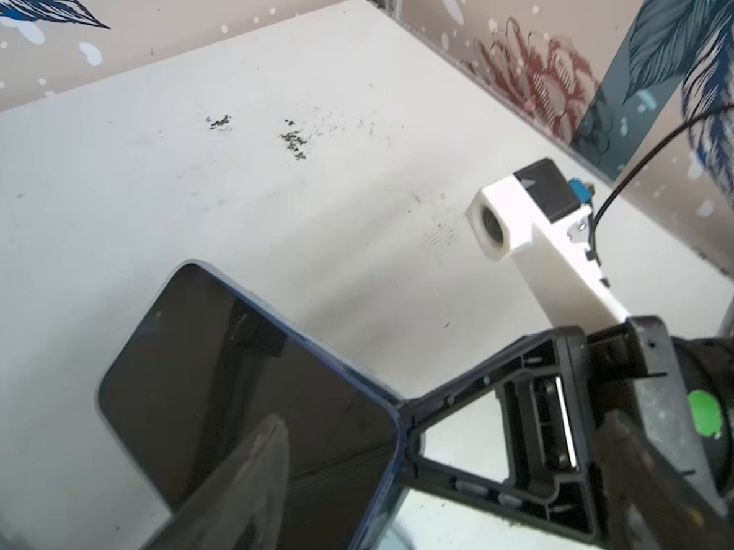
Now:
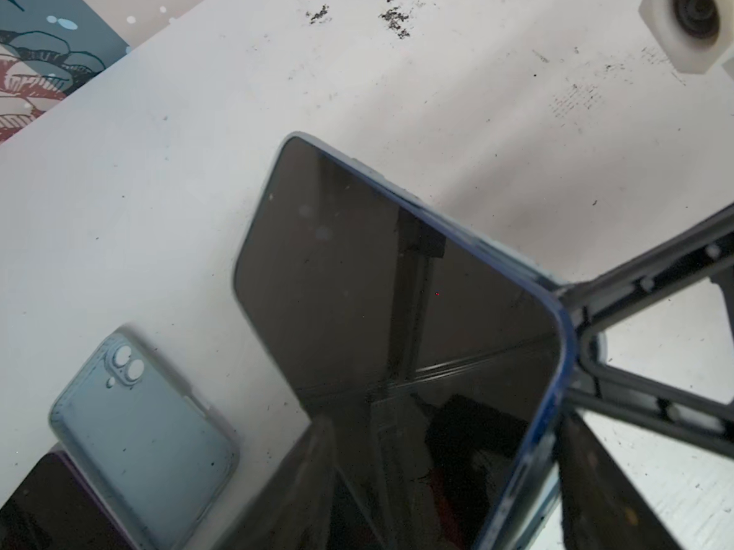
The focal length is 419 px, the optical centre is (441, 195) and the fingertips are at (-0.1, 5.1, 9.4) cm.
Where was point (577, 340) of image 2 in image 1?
[407, 438]
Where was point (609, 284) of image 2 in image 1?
[430, 400]
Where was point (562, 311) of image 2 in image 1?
[399, 419]
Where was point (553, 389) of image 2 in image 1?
[389, 471]
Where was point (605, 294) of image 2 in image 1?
[427, 406]
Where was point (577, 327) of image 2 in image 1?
[407, 429]
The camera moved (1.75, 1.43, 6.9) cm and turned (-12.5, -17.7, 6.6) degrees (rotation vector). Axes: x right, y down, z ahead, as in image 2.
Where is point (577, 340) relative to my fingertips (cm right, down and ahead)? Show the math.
In image 1: (407, 438)
Lens distortion: small, but non-square pixels can throw off triangulation
Estimated depth ≈ 9.7 cm
Right of the camera ≈ 3.1 cm
Down from the camera ≈ 3.1 cm
From the fingertips = (right, down, depth) - fingertips = (3.1, 3.1, 9.7) - (-0.1, 5.1, 9.4) = (3.2, -2.0, 0.3) cm
If I closed now, would that point be between the fingertips? maybe
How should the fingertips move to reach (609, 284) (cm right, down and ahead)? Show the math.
In image 1: (430, 400)
Lens distortion: small, but non-square pixels can throw off triangulation
Estimated depth ≈ 9.8 cm
Right of the camera = (x - centre x) · depth / focal length = (609 - 441) · 9.8 / 419 = 3.9 cm
Down from the camera = (y - centre y) · depth / focal length = (284 - 195) · 9.8 / 419 = 2.1 cm
From the fingertips = (right, down, depth) - fingertips = (3.9, 2.1, 9.8) - (-0.1, 5.1, 9.4) = (4.0, -3.0, 0.4) cm
If I closed now, would that point be between the fingertips? no
